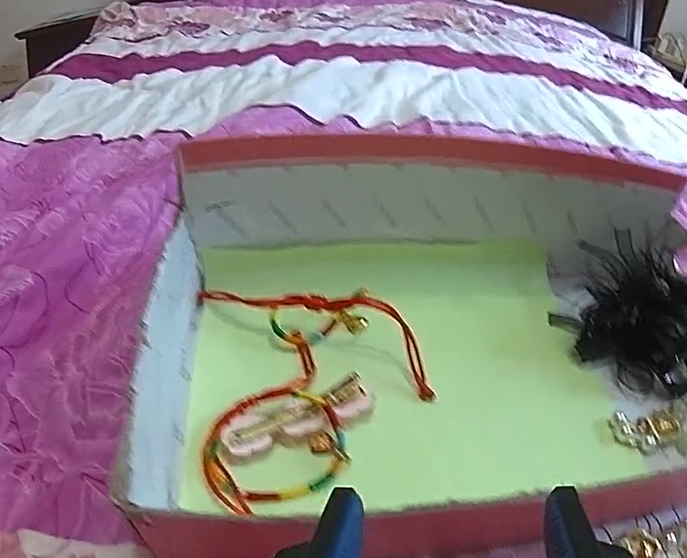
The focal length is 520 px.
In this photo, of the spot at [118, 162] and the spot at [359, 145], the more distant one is the spot at [118, 162].
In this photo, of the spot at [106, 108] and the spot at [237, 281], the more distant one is the spot at [106, 108].
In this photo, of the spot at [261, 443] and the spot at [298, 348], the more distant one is the spot at [298, 348].
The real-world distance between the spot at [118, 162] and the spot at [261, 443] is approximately 324 millimeters.
